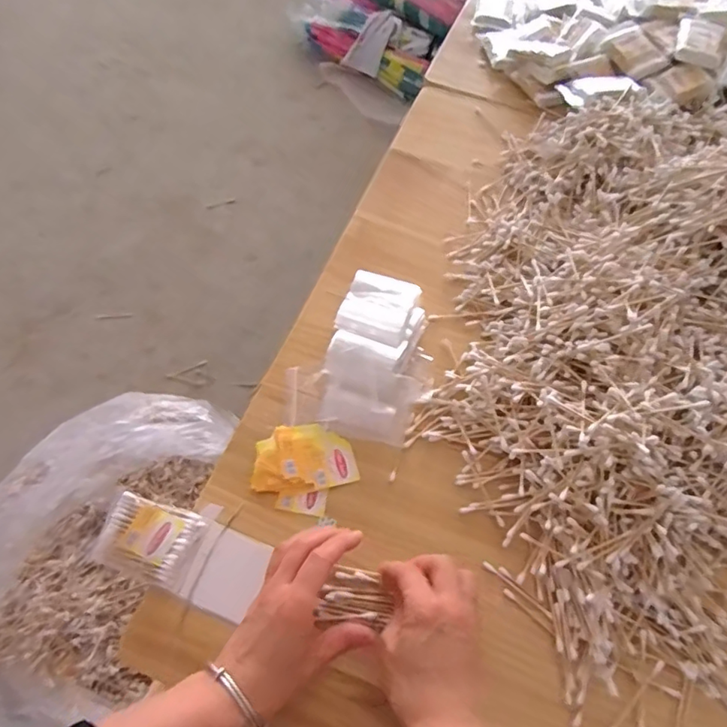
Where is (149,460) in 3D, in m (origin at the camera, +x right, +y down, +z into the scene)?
(-0.320, 0.145, 0.807)

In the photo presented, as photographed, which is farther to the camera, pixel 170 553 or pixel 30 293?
pixel 30 293

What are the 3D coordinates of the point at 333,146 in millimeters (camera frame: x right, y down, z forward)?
(-77, -566, 1414)

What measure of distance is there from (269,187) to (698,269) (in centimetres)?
100.9

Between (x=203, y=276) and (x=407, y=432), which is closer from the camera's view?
(x=407, y=432)

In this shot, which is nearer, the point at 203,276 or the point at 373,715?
the point at 373,715

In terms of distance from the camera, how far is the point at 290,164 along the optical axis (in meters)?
1.409

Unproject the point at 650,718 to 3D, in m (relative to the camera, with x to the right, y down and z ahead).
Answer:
(0.206, 0.255, 0.389)

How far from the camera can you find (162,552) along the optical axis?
1.415 ft

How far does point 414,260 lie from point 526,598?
348 mm

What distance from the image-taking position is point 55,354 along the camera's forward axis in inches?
40.19

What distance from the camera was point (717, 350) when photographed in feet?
1.576

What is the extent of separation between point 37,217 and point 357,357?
0.948 meters

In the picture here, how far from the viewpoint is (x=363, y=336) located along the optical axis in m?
0.506

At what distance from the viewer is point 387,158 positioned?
65.2 cm

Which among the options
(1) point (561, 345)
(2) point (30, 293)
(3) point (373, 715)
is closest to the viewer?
(3) point (373, 715)

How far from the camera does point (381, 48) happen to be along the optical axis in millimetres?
1427

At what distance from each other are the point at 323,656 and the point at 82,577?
0.526m

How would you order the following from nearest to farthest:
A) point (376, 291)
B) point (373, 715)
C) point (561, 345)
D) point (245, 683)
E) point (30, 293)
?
1. point (245, 683)
2. point (373, 715)
3. point (561, 345)
4. point (376, 291)
5. point (30, 293)

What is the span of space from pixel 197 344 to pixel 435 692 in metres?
0.871

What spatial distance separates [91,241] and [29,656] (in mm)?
814

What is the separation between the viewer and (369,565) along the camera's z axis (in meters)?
0.445

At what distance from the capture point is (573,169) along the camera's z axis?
0.608 meters
